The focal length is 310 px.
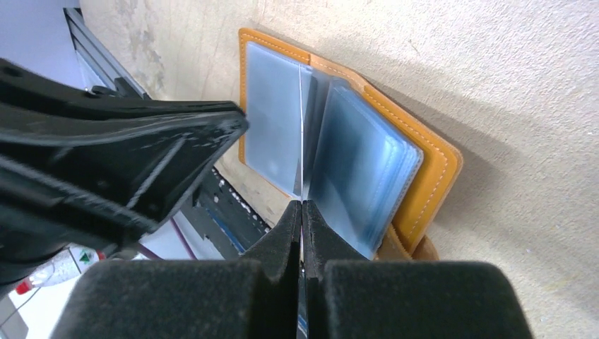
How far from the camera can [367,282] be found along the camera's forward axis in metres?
0.03

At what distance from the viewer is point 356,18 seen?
0.14 meters

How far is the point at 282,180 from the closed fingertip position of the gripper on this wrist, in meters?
0.05

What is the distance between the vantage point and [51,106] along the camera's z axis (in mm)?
148

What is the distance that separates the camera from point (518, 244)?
0.12 meters

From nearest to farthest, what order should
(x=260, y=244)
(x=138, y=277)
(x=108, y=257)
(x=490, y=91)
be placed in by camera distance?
1. (x=138, y=277)
2. (x=260, y=244)
3. (x=490, y=91)
4. (x=108, y=257)

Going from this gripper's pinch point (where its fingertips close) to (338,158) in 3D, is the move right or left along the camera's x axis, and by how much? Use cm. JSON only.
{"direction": "right", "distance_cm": 1.8}

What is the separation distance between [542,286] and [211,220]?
0.30 m

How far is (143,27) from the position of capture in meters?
0.30

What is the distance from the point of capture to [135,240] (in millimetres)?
169

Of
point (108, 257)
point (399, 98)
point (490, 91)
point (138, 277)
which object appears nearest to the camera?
point (138, 277)

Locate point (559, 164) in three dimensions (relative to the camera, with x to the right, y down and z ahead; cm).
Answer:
(8.8, -0.4, 10.5)

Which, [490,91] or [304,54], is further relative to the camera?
[304,54]

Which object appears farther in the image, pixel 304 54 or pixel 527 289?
pixel 304 54

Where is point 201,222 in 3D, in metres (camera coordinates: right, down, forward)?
(-0.125, 0.058, 0.368)

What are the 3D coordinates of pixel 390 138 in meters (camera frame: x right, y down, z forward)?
(0.032, -0.014, 0.116)

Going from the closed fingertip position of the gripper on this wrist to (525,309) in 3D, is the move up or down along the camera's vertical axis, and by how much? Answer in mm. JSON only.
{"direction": "down", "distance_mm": 44}

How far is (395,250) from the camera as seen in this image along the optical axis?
13.3 cm

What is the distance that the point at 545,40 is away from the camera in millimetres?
96

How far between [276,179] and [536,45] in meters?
0.15

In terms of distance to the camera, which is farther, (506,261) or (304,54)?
(304,54)

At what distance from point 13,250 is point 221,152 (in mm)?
114

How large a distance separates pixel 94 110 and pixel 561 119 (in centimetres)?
20.1

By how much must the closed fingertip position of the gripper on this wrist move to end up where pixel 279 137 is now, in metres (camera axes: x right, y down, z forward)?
(-0.014, -0.038, 0.040)

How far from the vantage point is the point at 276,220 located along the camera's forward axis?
25.8cm

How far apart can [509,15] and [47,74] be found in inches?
25.93

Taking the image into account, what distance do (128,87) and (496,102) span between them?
415 mm
